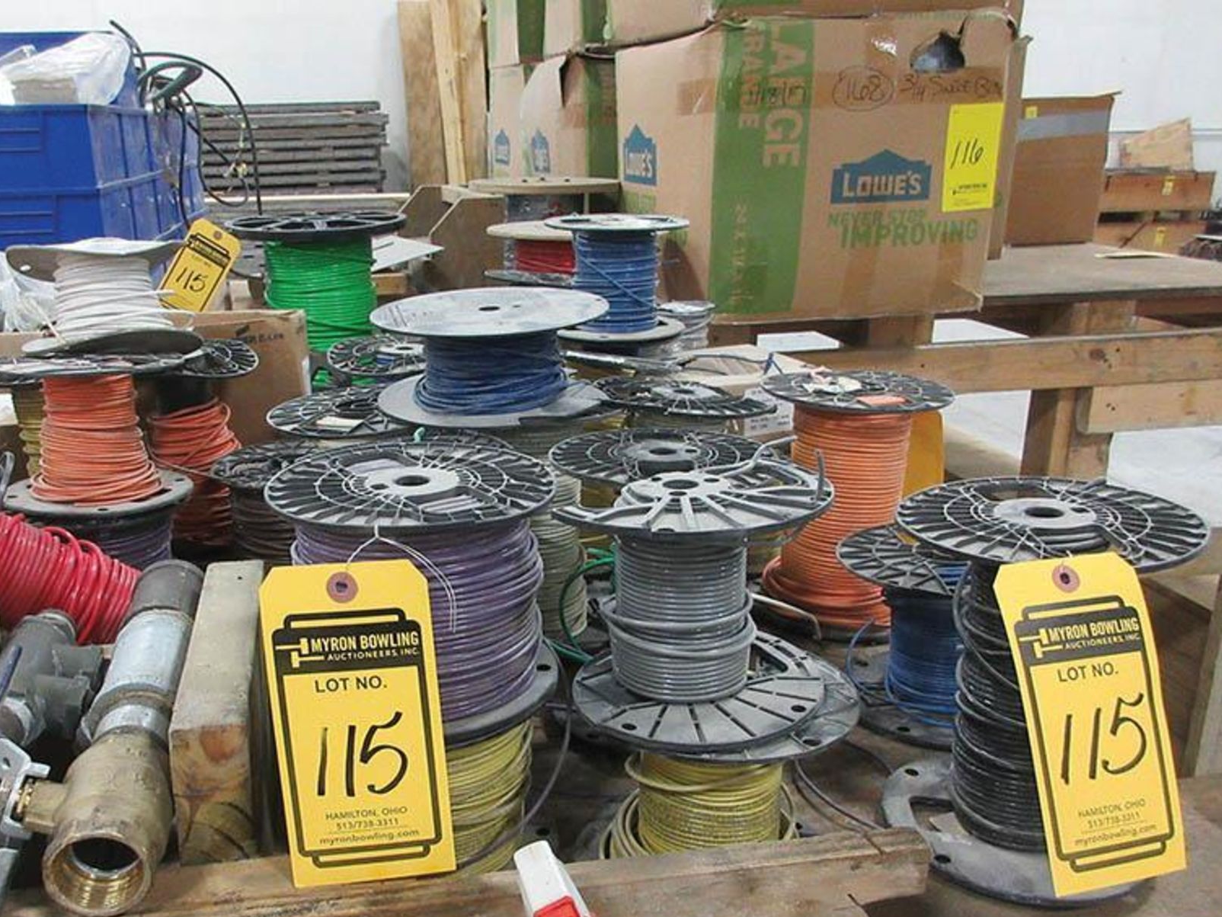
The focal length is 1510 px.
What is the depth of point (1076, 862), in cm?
74.9
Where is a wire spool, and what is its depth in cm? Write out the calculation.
Position in the image: (990, 671)
Opposite edges: (964, 884), (1055, 480)
Apparent size = √((1055 - 964)² + (884 - 480)²) = 414 px
Real size ≈ 22.1 cm
Depth = focal length × real size / apparent size = 1510 × 22.1 / 414 = 80.6 cm
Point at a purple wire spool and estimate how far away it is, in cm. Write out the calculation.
Position in the image: (451, 553)
Opposite edges: (357, 448), (547, 697)
Apparent size = √((547 - 357)² + (697 - 448)²) = 313 px
Real size ≈ 16.8 cm
Depth = focal length × real size / apparent size = 1510 × 16.8 / 313 = 81.0 cm
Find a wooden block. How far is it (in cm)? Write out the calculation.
Position in the image: (217, 719)
Opposite edges: (208, 860), (231, 561)
Apparent size = √((231 - 208)² + (860 - 561)²) = 300 px
Real size ≈ 15.2 cm
Depth = focal length × real size / apparent size = 1510 × 15.2 / 300 = 76.5 cm
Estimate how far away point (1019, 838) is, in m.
0.814
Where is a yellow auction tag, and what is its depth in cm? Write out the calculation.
Position in the image: (1095, 720)
Opposite edges: (1065, 559), (1124, 881)
Apparent size = √((1124 - 1065)² + (881 - 559)²) = 327 px
Real size ≈ 16.1 cm
Depth = focal length × real size / apparent size = 1510 × 16.1 / 327 = 74.3 cm
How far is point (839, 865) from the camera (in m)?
0.751
